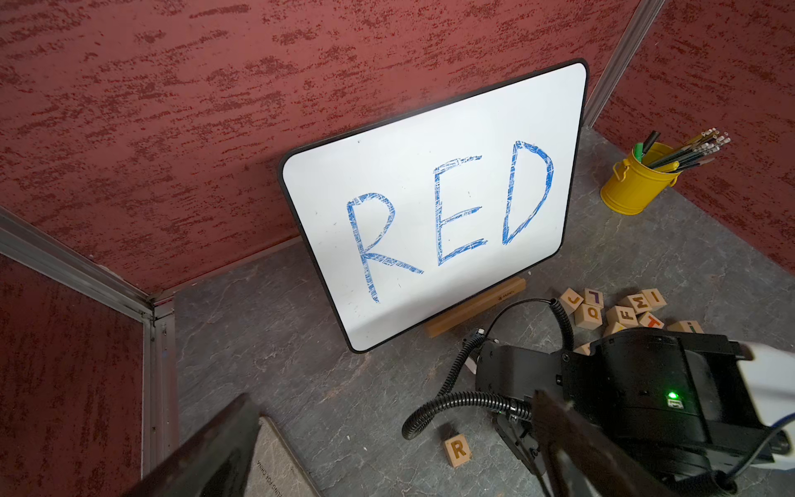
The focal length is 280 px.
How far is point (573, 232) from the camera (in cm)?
60.8
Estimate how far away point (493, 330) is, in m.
0.499
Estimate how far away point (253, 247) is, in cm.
60.6
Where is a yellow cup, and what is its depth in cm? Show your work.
Position in the image: (636, 183)
Opposite edges: (624, 159), (655, 196)
Span in pixels = sqrt((655 - 624)^2 + (196 - 159)^2) = 48 px
Real span: about 9.8 cm
Distance from the camera = focal length * real span / span in pixels = 280 * 9.8 / 48 = 57.2 cm
